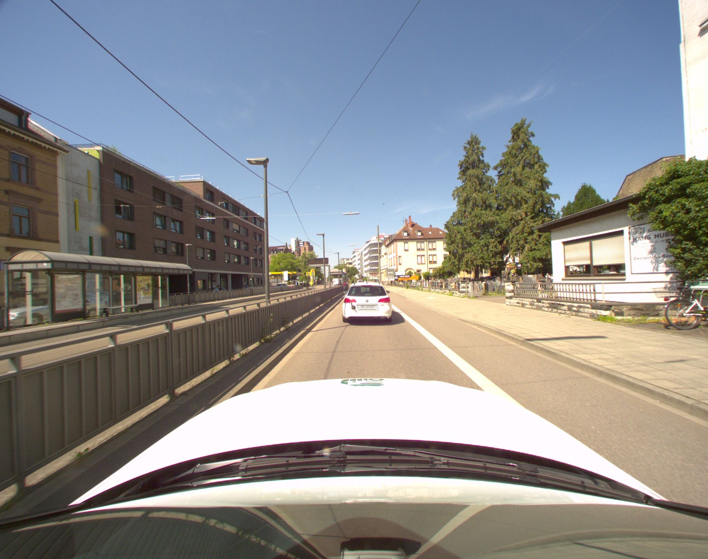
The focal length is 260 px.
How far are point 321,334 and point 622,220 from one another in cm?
1024

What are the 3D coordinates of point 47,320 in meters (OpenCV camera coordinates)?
(-15.30, 2.07, 12.99)

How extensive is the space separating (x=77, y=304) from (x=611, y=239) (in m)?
22.5

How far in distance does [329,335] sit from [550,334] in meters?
5.49

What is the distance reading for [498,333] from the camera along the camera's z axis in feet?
23.2

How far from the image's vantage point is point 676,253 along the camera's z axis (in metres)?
6.85

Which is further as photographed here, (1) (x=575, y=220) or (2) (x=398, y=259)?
(2) (x=398, y=259)

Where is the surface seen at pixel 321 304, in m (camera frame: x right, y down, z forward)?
(-2.21, 1.57, 15.78)

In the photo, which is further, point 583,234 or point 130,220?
point 130,220

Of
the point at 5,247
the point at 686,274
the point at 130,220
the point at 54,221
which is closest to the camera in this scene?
the point at 686,274

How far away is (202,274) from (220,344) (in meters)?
39.9

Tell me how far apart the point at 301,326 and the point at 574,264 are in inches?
436

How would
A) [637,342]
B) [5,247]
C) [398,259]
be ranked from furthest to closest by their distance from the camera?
[398,259] → [5,247] → [637,342]

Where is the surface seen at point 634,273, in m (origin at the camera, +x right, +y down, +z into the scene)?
(8.70, -0.14, 8.36)

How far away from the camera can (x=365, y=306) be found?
8.39 m

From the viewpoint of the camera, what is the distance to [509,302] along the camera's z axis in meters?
12.1

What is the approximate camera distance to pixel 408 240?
65.9m

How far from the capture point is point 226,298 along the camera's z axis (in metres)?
26.7

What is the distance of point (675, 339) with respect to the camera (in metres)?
5.30

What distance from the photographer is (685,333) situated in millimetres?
5613

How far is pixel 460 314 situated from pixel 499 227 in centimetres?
1895

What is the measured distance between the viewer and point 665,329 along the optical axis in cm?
604
